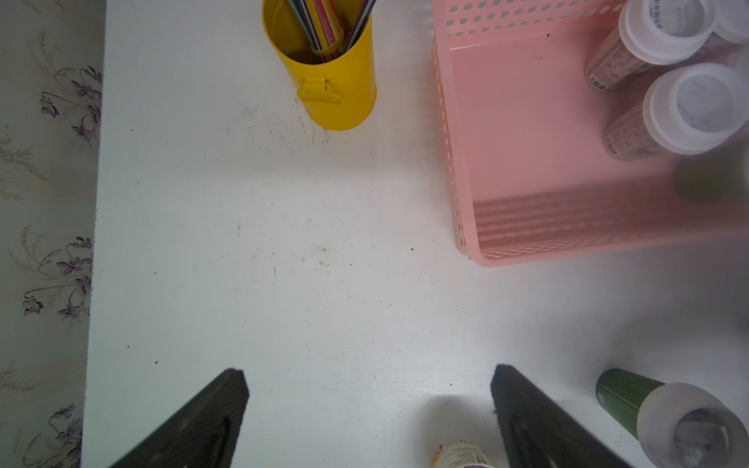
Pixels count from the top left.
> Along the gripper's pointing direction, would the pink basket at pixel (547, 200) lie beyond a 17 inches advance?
no
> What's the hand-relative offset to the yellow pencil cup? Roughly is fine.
1 inch to the left; 4 inches up; 8 inches forward
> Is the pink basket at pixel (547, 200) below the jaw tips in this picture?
no
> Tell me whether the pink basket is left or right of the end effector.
right
